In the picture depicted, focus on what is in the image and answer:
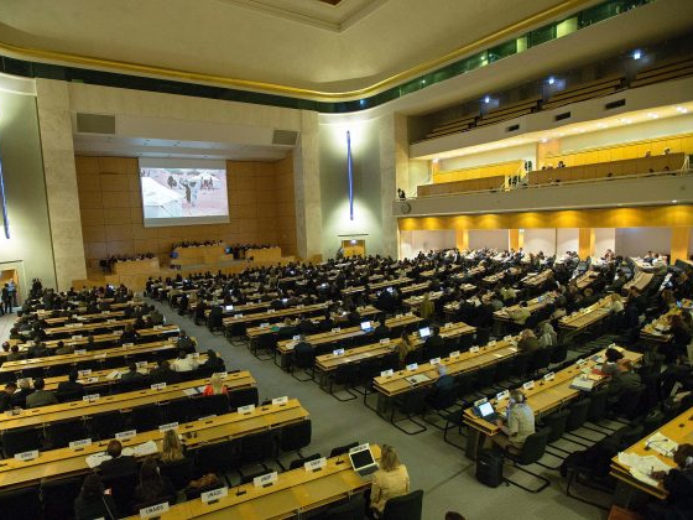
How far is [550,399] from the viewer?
262 inches

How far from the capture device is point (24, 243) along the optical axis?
2040 cm

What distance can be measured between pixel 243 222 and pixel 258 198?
7.12 feet

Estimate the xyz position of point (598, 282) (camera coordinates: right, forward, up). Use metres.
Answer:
(9.01, 15.79, -0.82)

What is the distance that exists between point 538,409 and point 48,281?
907 inches

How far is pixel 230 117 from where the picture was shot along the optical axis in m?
26.1

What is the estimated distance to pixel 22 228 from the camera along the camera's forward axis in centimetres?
2037

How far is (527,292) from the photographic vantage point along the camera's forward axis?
16.0m

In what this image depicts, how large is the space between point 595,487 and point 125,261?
80.1 feet

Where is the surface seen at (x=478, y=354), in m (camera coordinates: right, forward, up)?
(2.63, 8.76, -1.90)

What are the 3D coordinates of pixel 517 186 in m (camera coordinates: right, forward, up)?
(8.48, 21.74, 3.65)

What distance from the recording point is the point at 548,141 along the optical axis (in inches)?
956

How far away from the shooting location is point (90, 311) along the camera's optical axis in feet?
47.7

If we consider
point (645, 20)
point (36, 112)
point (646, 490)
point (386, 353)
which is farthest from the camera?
point (36, 112)

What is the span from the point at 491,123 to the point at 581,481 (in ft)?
75.2

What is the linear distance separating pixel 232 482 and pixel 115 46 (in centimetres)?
2298

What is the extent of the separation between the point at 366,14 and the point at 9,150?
18457mm

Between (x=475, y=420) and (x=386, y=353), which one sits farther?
(x=386, y=353)

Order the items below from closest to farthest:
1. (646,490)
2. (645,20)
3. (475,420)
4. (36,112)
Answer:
(646,490) < (475,420) < (645,20) < (36,112)

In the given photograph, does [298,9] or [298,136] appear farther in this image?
[298,136]

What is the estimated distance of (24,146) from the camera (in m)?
20.3

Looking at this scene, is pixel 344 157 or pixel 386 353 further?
pixel 344 157

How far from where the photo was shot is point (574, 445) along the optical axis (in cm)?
669
